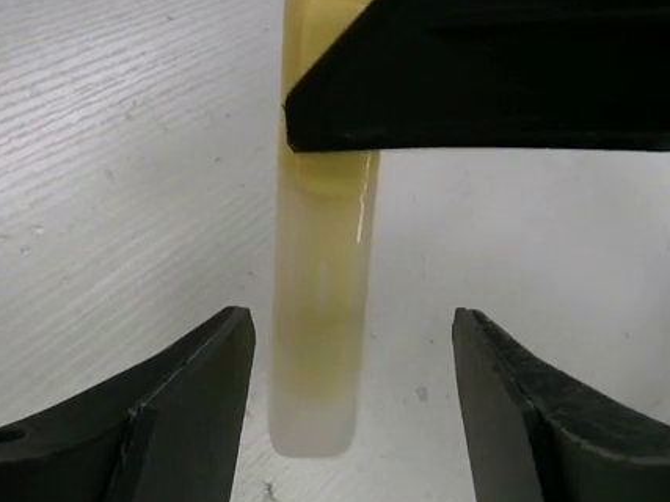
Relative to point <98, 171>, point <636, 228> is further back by 18.0 centimetres.
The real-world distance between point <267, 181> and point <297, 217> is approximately 14.2 centimetres.
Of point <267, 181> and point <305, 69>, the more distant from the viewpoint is point <267, 181>.
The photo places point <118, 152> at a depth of 24.6 centimetres.
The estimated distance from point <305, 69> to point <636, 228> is 36.7 centimetres.
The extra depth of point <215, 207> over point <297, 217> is 12.3 centimetres.
